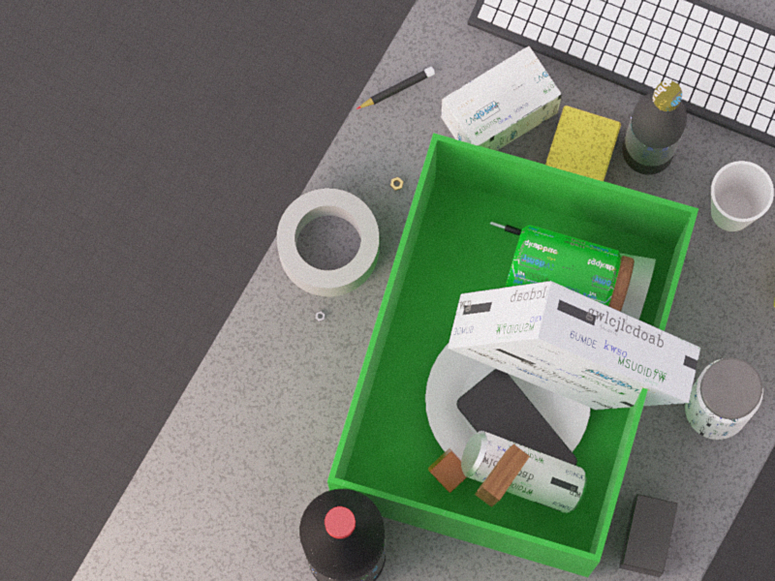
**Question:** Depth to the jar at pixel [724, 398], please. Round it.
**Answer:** 9 feet

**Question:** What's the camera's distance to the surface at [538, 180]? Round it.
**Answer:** 9 feet

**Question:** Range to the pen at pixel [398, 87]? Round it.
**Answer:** 10 feet

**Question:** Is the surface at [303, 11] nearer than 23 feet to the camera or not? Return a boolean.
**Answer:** True

